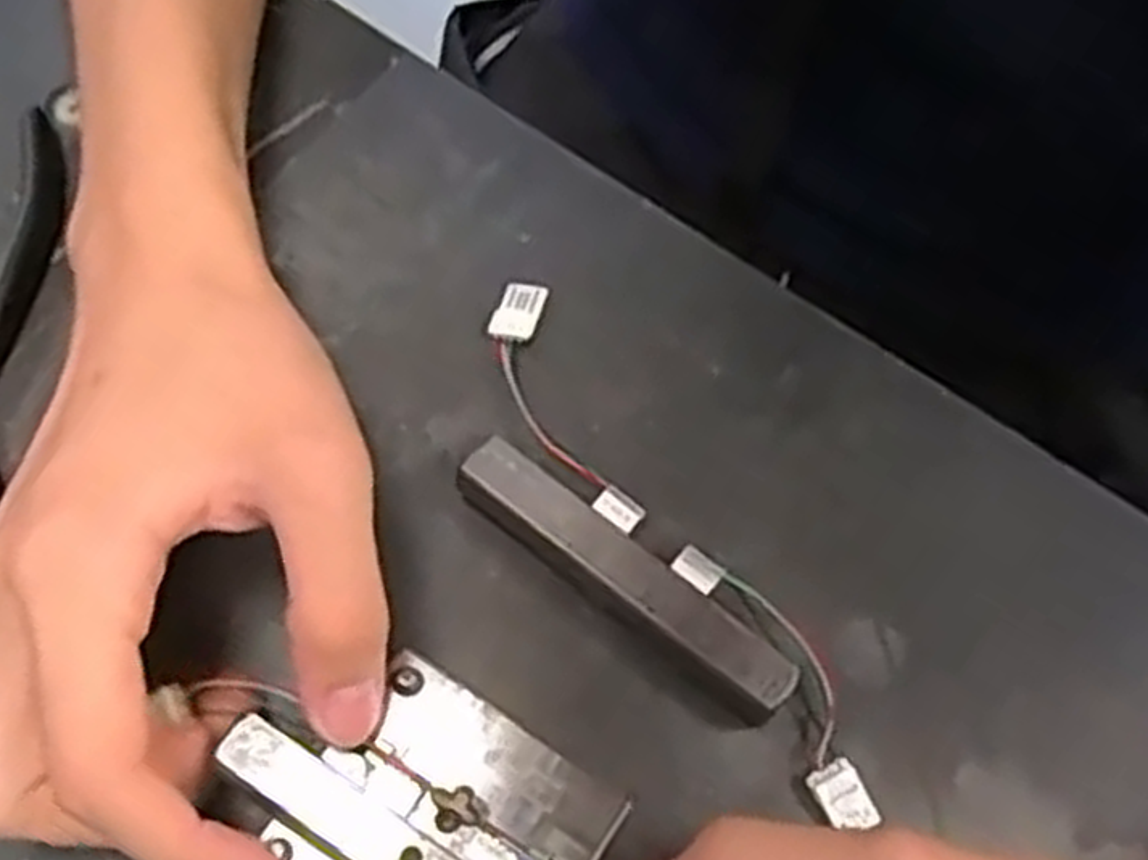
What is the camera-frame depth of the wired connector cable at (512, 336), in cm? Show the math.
Edges: (514, 282), (627, 536)
Real size across the line of sight ≈ 7.4 cm
Size in pixels = sqrt((627 - 514)^2 + (536 - 282)^2) = 278 px
Focal length ≈ 1240 px
Depth = focal length * real size / size in pixels = 1240 * 7.4 / 278 = 33.0 cm
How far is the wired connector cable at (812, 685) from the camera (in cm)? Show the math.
Edges: (696, 548), (863, 831)
Real size across the line of sight ≈ 8.1 cm
Size in pixels = sqrt((863 - 696)^2 + (831 - 548)^2) = 329 px
Depth = focal length * real size / size in pixels = 1240 * 8.1 / 329 = 30.5 cm
